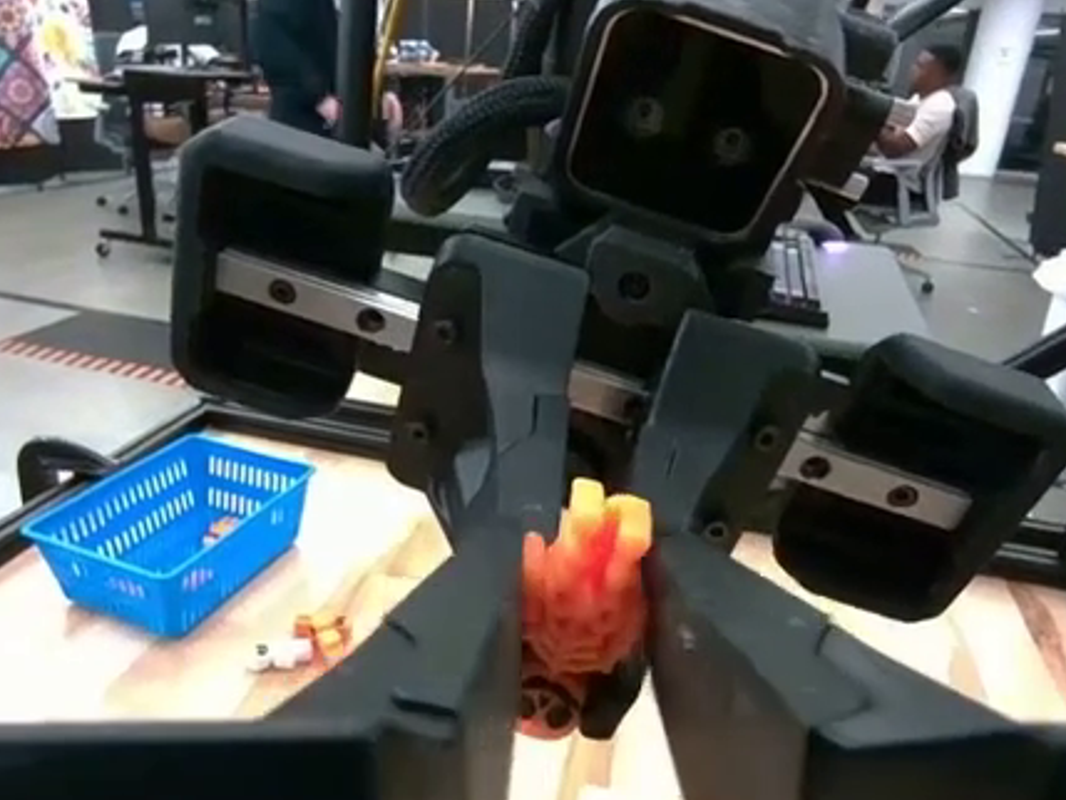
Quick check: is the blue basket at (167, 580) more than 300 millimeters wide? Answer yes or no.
no
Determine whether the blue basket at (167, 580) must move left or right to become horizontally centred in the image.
right
